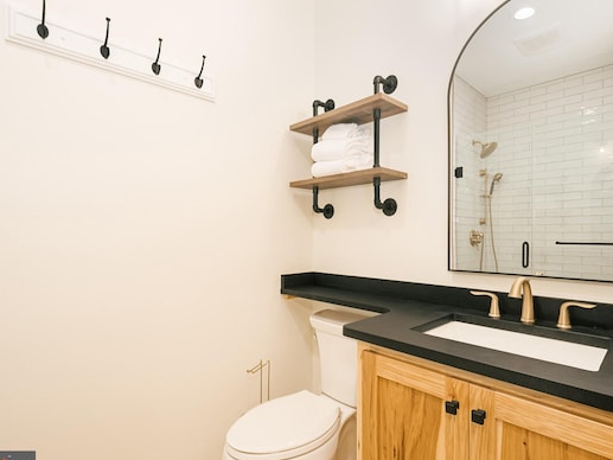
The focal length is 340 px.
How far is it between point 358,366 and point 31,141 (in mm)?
1353

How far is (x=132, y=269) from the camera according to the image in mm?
1428

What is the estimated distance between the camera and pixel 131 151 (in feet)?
4.64

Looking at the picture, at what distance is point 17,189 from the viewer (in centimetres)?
121

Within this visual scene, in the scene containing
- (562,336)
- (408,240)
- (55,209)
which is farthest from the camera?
(408,240)

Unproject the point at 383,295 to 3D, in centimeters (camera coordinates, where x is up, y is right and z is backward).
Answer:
(-33, 40, -170)

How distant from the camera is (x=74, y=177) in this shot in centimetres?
130

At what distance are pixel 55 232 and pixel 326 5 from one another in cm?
183

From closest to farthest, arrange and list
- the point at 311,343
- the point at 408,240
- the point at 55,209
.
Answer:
1. the point at 55,209
2. the point at 408,240
3. the point at 311,343

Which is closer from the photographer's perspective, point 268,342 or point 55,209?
point 55,209

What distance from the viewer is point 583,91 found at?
110cm

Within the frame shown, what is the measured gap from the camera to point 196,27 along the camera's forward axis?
158 cm

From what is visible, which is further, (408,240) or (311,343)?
(311,343)

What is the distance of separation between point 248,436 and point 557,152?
1550mm

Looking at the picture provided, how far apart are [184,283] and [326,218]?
86 centimetres

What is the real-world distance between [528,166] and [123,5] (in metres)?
1.70

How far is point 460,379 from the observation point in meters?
0.91

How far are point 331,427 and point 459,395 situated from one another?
65 centimetres

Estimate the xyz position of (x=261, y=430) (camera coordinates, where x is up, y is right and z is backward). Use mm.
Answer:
(-774, -168, -1341)

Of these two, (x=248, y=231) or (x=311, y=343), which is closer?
(x=248, y=231)

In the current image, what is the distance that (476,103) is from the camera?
138 cm

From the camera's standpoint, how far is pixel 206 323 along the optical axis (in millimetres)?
1633

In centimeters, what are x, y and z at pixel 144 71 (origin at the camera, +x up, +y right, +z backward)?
(65, -66, -143)
